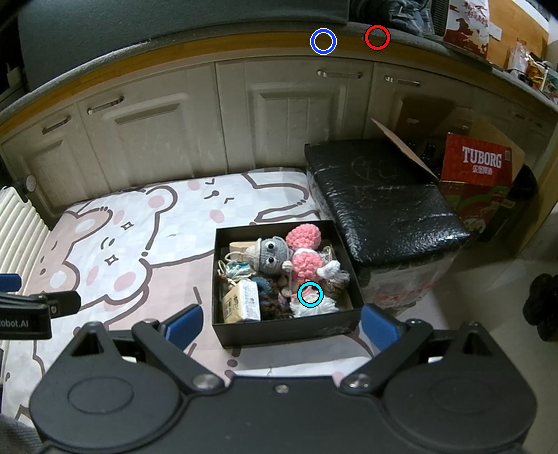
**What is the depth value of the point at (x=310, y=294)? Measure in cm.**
The camera is 35.7cm from the point at (x=310, y=294).

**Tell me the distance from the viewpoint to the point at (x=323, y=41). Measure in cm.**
Depth: 40.1cm.

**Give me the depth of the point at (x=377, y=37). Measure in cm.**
The point at (x=377, y=37) sits about 39.1cm away.

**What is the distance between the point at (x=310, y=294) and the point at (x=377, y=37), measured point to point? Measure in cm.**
Just about 53.0cm.

